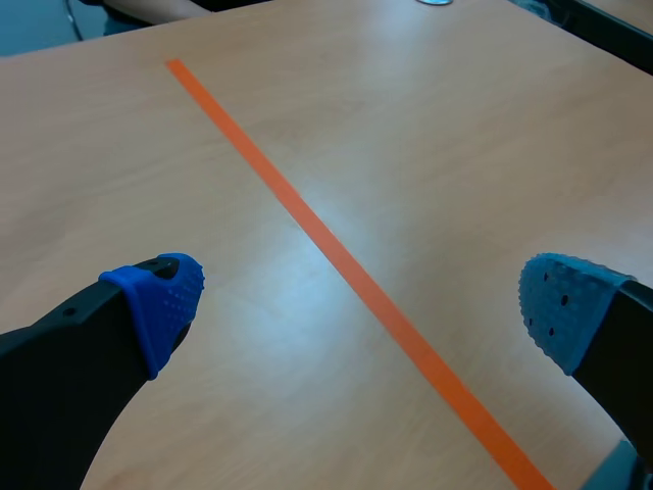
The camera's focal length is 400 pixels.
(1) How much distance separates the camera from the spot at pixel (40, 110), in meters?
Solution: 0.418 meters
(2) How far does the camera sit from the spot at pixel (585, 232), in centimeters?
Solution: 38.4 centimeters
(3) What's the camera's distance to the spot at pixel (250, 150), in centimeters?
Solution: 40.8 centimeters
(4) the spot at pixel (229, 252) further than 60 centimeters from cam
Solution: no
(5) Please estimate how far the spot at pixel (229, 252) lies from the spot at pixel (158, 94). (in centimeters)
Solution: 23.5 centimeters
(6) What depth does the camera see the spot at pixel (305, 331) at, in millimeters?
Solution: 304 millimeters
